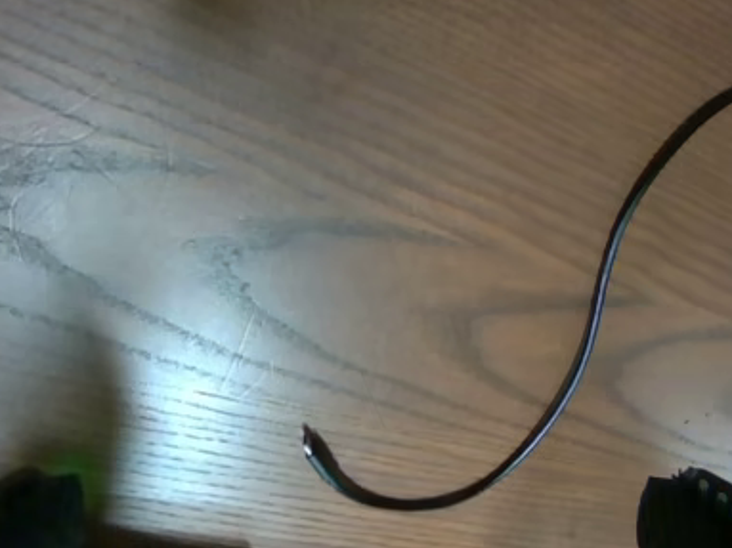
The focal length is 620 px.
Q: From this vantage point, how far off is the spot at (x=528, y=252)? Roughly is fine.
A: 28 cm
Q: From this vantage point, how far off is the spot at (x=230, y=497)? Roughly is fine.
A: 30 cm
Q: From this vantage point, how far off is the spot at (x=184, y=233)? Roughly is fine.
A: 24 cm
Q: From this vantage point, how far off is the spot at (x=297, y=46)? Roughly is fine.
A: 22 cm
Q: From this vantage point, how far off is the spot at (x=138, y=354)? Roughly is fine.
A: 26 cm
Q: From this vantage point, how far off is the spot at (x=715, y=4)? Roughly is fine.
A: 25 cm
